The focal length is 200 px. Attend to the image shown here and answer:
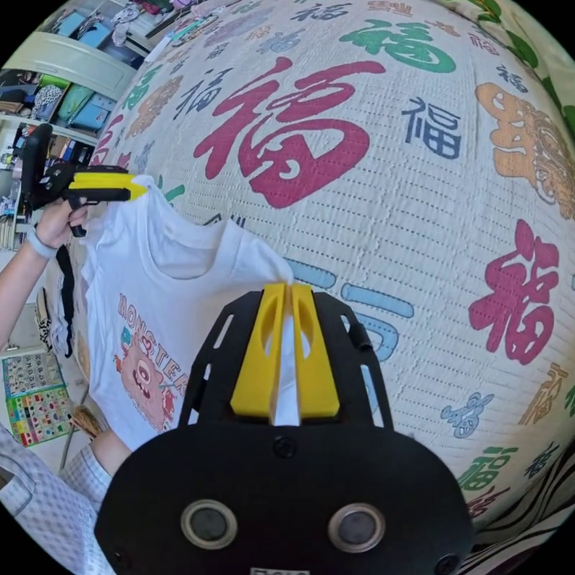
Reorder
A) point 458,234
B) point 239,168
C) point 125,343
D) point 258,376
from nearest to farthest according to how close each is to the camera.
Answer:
point 258,376 < point 458,234 < point 239,168 < point 125,343

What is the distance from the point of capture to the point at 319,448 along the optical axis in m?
0.04

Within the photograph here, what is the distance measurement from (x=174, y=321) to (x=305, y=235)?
7.32 inches

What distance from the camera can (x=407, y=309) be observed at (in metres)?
0.14

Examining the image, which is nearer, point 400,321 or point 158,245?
point 400,321

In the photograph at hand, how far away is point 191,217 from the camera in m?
0.21

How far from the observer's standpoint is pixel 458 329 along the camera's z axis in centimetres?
12.7

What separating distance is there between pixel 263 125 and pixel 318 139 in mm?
66

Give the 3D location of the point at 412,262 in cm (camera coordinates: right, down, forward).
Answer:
(9.6, -2.0, 13.9)

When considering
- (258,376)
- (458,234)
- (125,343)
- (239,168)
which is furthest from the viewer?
(125,343)

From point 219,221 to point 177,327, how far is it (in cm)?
13.7

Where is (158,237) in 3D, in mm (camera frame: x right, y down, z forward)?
(-163, -64, 224)

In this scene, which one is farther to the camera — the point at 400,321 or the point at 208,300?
the point at 208,300

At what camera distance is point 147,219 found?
22.8 centimetres

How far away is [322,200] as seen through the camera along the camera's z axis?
0.16 meters

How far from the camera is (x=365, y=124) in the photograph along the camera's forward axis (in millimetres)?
141

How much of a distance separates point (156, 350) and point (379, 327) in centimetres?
28.4

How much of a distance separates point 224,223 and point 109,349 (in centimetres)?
39.7

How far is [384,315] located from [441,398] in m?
0.10

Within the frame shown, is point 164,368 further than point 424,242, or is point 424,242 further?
point 164,368

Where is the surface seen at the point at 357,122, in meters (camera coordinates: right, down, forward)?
(0.063, -0.150, 0.143)

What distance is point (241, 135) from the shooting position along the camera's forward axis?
18.5 centimetres

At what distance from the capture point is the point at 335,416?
5.7 centimetres
